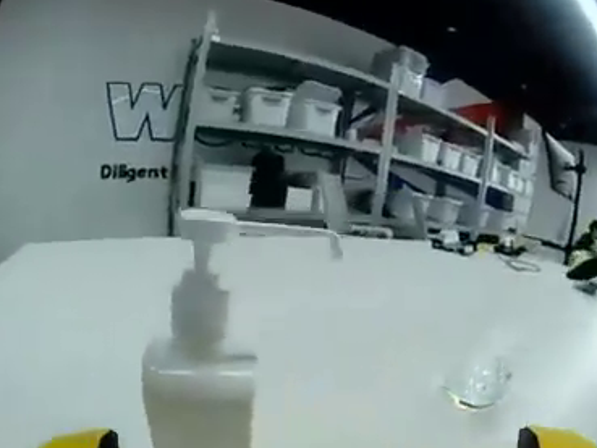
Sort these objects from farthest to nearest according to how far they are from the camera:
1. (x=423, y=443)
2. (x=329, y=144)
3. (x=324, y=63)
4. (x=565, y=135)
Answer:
(x=565, y=135)
(x=329, y=144)
(x=324, y=63)
(x=423, y=443)

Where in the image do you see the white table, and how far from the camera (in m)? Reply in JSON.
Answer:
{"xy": [343, 300], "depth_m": 0.616}

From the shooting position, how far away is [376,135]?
10.361 ft

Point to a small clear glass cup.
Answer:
(478, 382)

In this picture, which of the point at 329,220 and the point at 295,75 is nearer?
the point at 329,220

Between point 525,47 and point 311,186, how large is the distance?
283.3 centimetres

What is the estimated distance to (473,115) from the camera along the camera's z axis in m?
3.81

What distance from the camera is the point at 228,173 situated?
246.6 centimetres

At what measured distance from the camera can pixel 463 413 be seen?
29.0cm

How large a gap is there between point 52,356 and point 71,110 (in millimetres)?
2834

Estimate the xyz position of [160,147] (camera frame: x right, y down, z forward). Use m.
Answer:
(-1.163, -0.681, 2.719)

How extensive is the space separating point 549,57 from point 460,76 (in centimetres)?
119.8

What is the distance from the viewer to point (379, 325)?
51.1 centimetres

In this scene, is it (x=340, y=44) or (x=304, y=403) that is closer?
(x=304, y=403)

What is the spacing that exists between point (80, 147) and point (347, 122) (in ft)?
8.08

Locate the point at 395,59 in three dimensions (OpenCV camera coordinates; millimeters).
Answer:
(810, -1484, 2687)

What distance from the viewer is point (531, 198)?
4.12 meters

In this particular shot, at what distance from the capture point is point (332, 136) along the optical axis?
8.374 feet

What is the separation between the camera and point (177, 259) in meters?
0.79

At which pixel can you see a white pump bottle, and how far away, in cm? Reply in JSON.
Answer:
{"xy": [198, 422], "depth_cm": 13.7}
